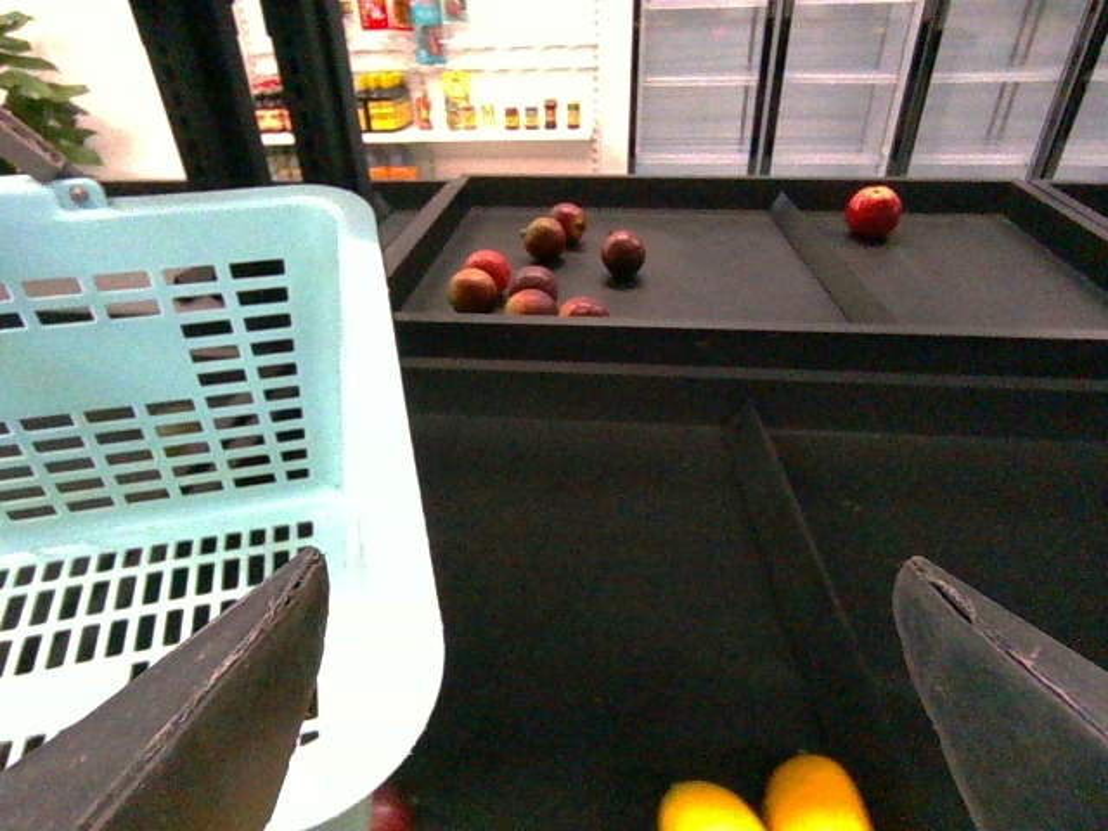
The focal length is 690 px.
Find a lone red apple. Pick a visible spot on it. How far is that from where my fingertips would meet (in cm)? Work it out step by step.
Where the fingertips would meet: pixel (608, 578), depth: about 10.0 cm
Lone red apple: pixel (876, 210), depth: about 123.5 cm
Ahead = object depth - fingertip depth = 123.5 - 10.0 = 113.5 cm
Right of the fingertips: about 57.3 cm
Down from the fingertips: about -40.8 cm
Straight-line distance = sqrt(ahead^2 + right^2 + down^2) = sqrt(113.5^2 + 57.3^2 + (-40.8)^2) = 133.5 cm
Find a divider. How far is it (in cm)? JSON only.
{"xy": [833, 260], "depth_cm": 110.5}
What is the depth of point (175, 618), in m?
0.37
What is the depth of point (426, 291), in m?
1.11
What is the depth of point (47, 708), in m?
0.34
